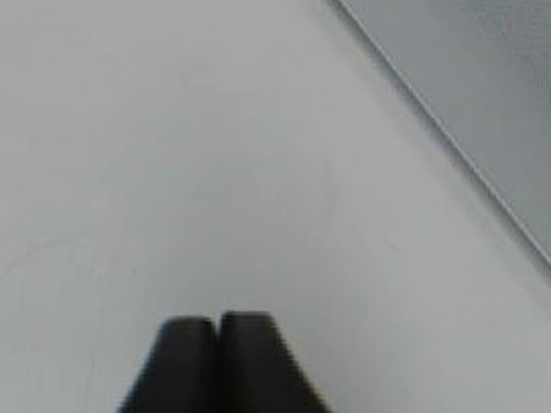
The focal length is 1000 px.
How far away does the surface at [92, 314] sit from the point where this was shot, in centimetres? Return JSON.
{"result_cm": 33.9}
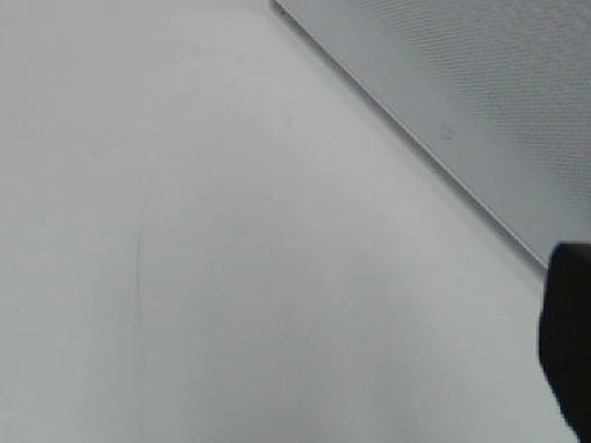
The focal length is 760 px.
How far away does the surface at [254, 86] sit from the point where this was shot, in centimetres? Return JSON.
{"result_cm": 48.2}
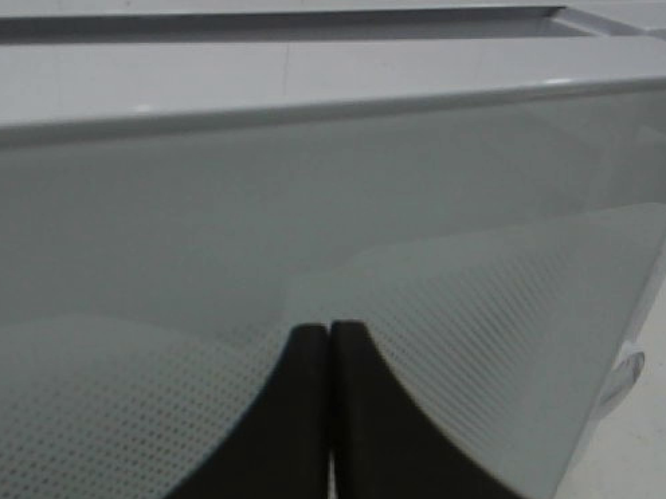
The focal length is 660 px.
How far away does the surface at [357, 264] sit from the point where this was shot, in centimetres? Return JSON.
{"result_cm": 13.0}
